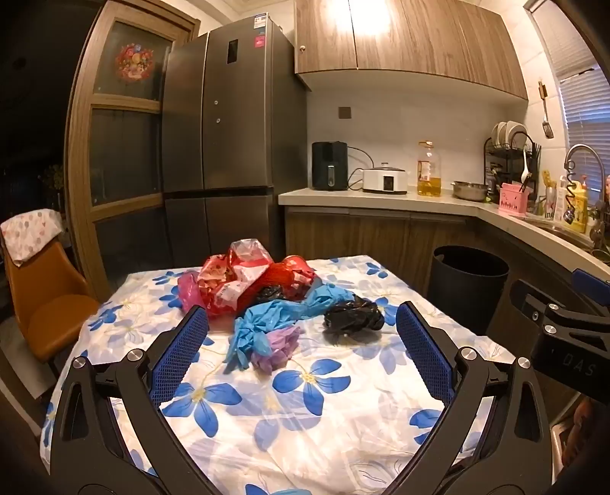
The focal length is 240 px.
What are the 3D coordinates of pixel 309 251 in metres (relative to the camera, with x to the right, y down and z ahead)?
(0.035, 0.046, 1.175)

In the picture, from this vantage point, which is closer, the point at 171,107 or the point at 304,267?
the point at 304,267

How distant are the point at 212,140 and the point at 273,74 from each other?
0.446 metres

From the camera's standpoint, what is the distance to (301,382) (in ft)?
0.873

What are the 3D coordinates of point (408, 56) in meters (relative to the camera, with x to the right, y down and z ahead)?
(0.598, -1.046, 0.889)

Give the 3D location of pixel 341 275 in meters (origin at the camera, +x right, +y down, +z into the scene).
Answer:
(0.106, 0.089, 0.619)

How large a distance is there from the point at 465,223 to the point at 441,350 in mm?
1119

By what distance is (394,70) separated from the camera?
0.953 meters

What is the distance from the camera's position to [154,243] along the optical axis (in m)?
1.256

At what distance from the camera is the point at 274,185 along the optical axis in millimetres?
1078

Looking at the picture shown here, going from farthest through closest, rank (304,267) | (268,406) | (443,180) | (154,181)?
(443,180) → (154,181) → (304,267) → (268,406)

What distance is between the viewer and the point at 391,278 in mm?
590

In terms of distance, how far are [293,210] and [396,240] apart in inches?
20.32

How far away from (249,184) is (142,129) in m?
0.844

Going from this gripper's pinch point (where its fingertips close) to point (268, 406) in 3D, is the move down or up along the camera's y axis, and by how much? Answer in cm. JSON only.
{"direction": "down", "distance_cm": 15.9}

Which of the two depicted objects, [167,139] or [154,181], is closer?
[167,139]

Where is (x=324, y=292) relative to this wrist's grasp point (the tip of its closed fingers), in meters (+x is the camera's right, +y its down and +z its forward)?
(0.041, 0.058, 0.291)

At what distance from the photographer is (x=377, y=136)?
1.406 metres

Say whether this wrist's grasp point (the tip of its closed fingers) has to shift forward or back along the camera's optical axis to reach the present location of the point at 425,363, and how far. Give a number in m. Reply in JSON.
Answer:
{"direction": "back", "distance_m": 0.055}

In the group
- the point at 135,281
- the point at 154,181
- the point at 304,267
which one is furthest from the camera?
the point at 154,181

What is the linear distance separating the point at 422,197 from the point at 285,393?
113.2 cm

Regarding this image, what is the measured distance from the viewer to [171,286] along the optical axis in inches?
19.75

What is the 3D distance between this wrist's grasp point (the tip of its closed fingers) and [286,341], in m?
0.206

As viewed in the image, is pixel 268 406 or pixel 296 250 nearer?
pixel 268 406

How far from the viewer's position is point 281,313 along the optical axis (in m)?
0.341

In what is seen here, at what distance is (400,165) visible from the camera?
4.633ft

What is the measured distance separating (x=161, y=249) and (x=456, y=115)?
2.208 m
